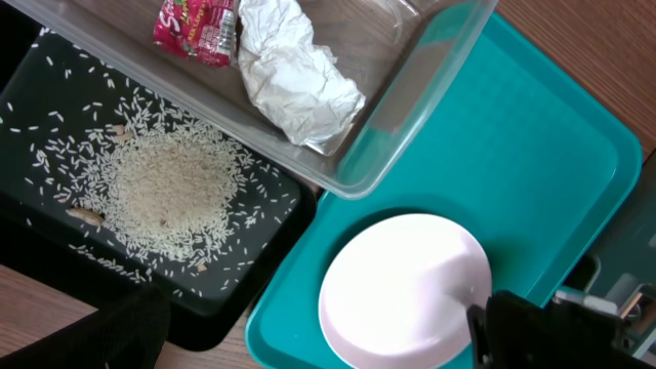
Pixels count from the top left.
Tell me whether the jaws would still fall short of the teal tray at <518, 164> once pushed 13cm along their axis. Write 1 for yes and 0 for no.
1
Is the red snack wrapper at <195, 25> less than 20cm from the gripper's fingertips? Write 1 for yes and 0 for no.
0
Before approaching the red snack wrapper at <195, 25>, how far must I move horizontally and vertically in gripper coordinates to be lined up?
Move 10.5cm to the left and 7.1cm up.
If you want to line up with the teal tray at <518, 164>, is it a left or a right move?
My answer: right.
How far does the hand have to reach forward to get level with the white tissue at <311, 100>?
19.0cm or so.
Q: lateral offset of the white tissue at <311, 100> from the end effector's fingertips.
1.4cm to the left, approximately.
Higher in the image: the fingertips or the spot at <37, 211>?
The spot at <37, 211> is higher in the image.
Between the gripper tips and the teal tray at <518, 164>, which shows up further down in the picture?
The gripper tips are further down in the picture.
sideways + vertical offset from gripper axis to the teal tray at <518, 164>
Move 20.4cm to the right and 6.5cm down.
